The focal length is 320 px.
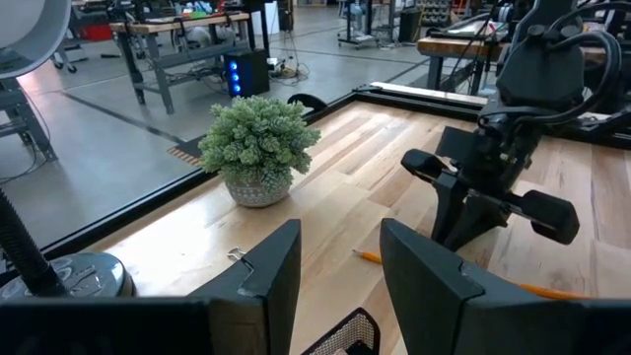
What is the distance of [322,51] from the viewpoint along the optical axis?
17.530ft

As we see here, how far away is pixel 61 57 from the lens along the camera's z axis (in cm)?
479.6

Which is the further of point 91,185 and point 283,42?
point 283,42

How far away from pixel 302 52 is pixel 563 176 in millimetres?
5239

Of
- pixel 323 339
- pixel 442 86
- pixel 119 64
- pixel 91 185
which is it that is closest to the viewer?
pixel 323 339

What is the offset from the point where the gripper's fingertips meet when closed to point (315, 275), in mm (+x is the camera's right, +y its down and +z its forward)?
(-12, 82, 230)

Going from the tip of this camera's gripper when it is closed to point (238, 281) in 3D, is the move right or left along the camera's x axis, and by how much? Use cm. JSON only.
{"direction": "left", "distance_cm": 2.6}

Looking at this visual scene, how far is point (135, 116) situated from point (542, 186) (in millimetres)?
3691

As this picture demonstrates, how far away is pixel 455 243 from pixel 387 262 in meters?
0.294

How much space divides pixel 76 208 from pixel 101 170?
493 mm

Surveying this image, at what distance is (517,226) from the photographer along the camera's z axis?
0.397 metres

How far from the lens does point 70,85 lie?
14.510ft

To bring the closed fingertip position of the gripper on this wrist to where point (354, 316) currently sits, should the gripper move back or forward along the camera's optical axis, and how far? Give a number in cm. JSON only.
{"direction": "forward", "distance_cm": 13.1}

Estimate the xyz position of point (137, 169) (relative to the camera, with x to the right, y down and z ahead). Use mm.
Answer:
(-1355, -83, 2390)

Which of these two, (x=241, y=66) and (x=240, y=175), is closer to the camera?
(x=240, y=175)

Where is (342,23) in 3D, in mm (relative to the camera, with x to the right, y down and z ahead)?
(496, -3108, 6298)

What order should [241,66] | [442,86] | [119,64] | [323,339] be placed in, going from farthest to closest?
[119,64]
[241,66]
[442,86]
[323,339]

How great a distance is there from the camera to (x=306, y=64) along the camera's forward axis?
471.6cm

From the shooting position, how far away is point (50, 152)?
2564 millimetres

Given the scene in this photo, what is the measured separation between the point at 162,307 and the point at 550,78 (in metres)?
0.352

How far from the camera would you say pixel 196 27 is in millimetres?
3551

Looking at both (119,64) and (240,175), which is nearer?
(240,175)

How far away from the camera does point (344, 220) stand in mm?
417

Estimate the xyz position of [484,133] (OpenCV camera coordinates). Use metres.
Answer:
(0.164, -0.046, 0.312)

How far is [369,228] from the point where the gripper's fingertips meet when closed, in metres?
0.303

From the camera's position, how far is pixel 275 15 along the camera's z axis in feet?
17.332

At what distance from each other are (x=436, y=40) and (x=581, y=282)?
63.77 inches
